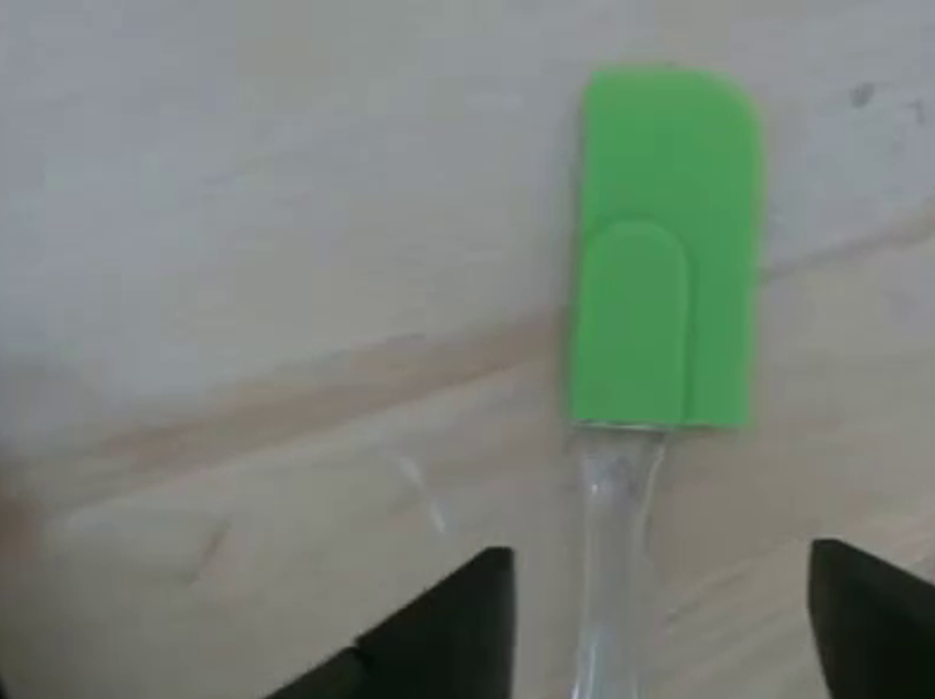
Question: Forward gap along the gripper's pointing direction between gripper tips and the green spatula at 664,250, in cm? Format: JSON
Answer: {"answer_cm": 4.5}

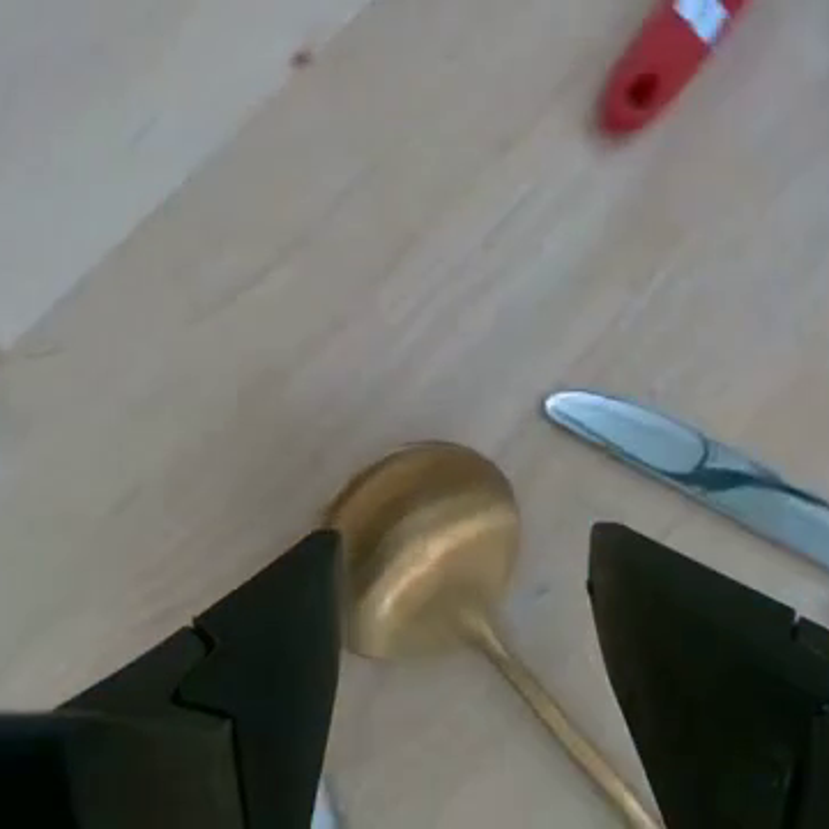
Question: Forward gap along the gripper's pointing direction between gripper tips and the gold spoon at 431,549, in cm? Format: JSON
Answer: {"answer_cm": 3.9}

